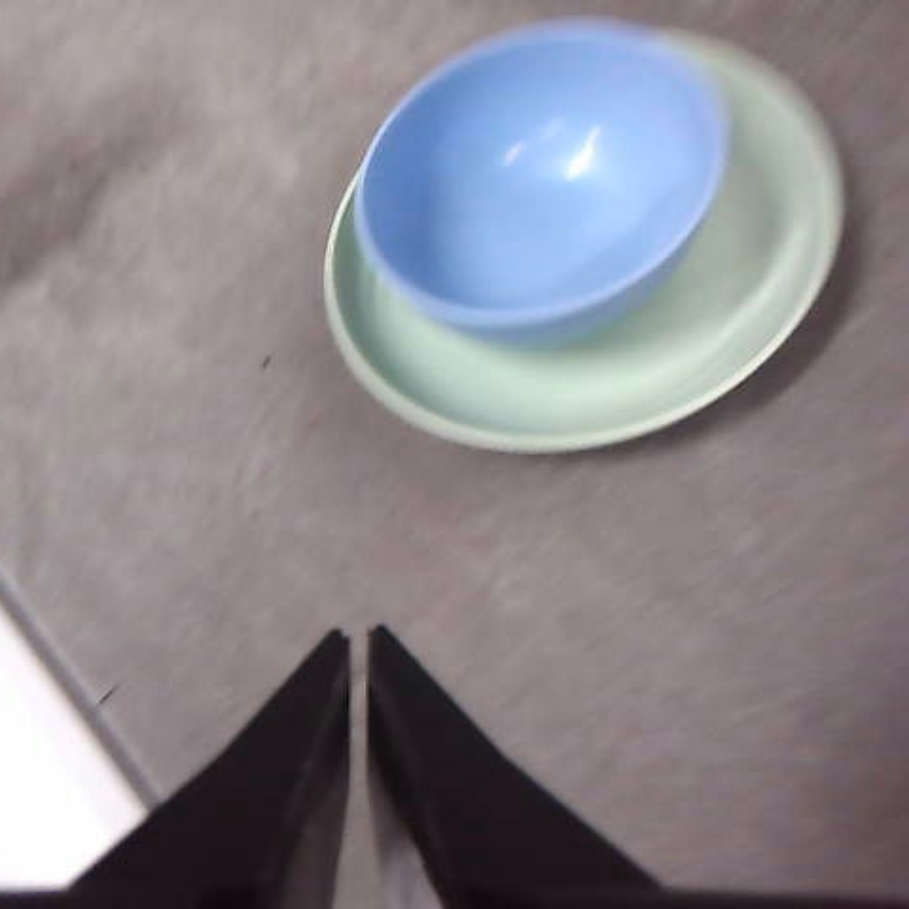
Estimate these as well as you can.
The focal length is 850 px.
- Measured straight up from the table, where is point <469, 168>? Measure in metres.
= 0.023
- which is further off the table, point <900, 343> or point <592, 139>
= point <592, 139>
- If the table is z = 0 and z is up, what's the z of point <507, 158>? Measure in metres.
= 0.019
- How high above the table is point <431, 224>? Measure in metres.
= 0.021
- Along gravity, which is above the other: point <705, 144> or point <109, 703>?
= point <705, 144>
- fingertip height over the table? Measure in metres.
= 0.191
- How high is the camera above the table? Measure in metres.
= 0.310
